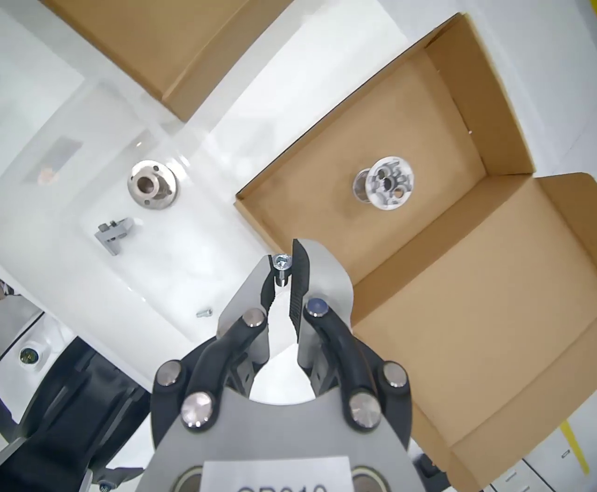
<question>What is the depth value of the small loose screw at pixel (203, 313)? Tell me briefly.</question>
<answer>Estimated at 32.3 centimetres.</answer>
<question>depth from camera for the central bore at pixel (149, 185)
Tell me briefly.</question>
<answer>Somewhere near 26.6 centimetres.</answer>
<question>what's the real distance the central bore at pixel (149, 185) to the small loose screw at pixel (203, 313)
Tell me briefly.</question>
<answer>Best guess: 18.7 centimetres.</answer>
